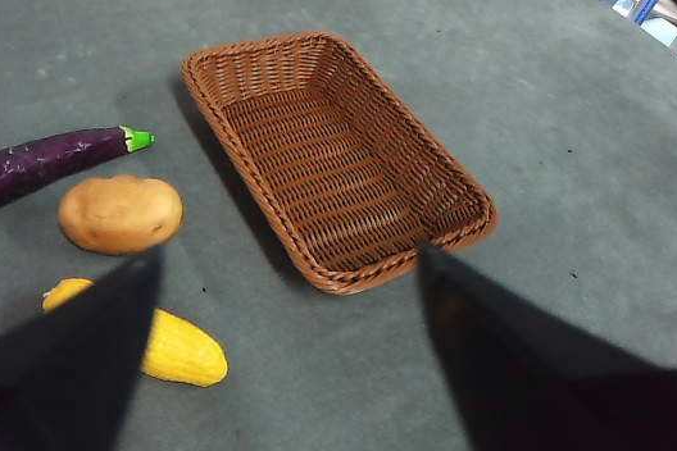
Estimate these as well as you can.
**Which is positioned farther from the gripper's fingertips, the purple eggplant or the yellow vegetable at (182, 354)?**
The purple eggplant

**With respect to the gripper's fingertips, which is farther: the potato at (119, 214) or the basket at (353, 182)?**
The basket

